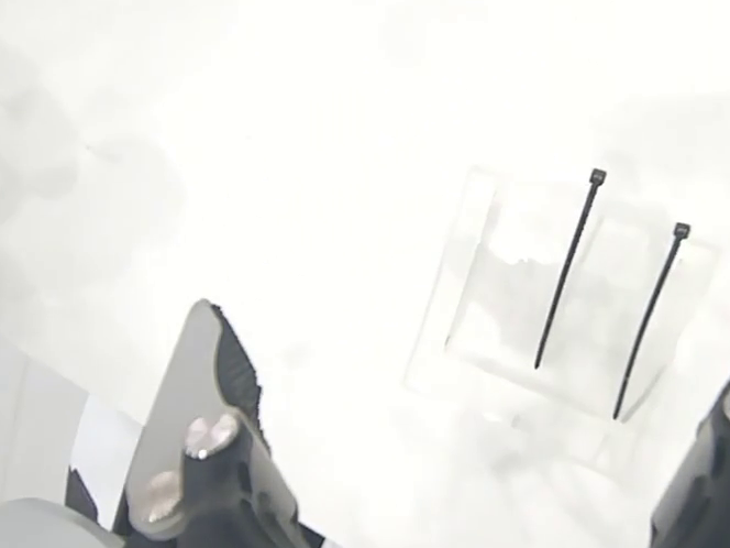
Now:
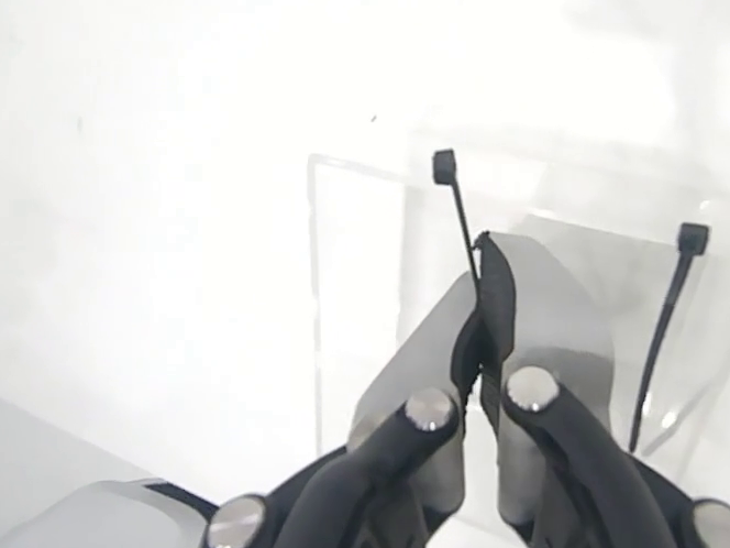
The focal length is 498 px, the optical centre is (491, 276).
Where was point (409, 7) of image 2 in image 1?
[516, 98]
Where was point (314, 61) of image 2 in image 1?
[446, 118]
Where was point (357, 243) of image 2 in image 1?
[442, 239]
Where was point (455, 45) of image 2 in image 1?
[540, 123]
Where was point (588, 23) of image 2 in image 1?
[620, 123]
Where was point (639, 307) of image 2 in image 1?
[631, 298]
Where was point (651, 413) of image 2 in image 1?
[632, 379]
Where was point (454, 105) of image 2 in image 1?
[532, 156]
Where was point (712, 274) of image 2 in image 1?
[679, 278]
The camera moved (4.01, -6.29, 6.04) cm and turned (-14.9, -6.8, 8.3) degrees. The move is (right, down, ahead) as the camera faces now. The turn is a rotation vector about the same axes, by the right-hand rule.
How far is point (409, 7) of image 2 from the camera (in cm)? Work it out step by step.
Same point in image 1: (516, 98)
Lens distortion: small
With the camera's turn undone = (516, 98) rotated by (14.9, 6.8, -8.3) degrees = (543, -77)
Shift in x = 543 − 409 = 134 px
Pixels from centre = 543 − 491 = 52 px
Depth = (focal length × move right − pixels from centre × move ahead) / shift = (498 × 4.01 − 52 × 6.04) / 134 = (1996.98 − 314.08) / 134 = 1682.9 / 134 = 12.6 cm
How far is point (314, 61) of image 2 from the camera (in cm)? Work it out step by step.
Same point in image 1: (446, 118)
Lens distortion: small
With the camera's turn undone = (446, 118) rotated by (14.9, 6.8, -8.3) degrees = (468, -34)
Shift in x = 468 − 314 = 154 px
Pixels from centre = 468 − 491 = -23 px
Depth = (focal length × move right − pixels from centre × move ahead) / shift = (498 × 4.01 − (-23) × 6.04) / 154 = (1996.98 − (-138.92)) / 154 = 2135.9 / 154 = 13.9 cm
